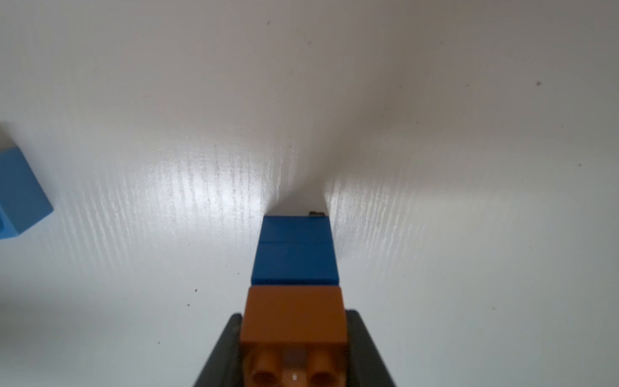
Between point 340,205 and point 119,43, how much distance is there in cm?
11.0

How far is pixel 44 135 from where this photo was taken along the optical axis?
0.364 feet

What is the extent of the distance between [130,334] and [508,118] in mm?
216

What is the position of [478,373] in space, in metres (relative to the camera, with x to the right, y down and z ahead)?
(0.102, 0.102, 0.192)

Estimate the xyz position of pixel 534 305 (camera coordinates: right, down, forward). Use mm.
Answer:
(122, 56, 171)

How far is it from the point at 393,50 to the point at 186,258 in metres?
0.130

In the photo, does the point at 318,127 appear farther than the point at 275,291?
Yes

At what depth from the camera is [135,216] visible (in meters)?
0.130

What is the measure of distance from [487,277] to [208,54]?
169 millimetres

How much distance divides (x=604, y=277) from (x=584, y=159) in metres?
0.071

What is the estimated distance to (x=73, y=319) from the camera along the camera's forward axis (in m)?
0.152

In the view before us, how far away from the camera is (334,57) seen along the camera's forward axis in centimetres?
10.9

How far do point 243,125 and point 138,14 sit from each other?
0.053m

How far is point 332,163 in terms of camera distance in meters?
0.127

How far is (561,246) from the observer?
0.155 metres

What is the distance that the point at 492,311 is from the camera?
17.1 centimetres

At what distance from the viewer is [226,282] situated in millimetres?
150

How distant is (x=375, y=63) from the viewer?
0.111m

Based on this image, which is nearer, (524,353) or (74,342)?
(74,342)

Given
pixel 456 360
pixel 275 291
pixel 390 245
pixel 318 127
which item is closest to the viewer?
pixel 275 291

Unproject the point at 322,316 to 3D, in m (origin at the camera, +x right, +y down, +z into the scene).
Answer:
(0.003, 0.032, 0.085)

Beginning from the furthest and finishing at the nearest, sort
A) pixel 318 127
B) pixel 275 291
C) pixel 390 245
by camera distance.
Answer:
pixel 390 245
pixel 318 127
pixel 275 291

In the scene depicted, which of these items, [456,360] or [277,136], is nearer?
[277,136]
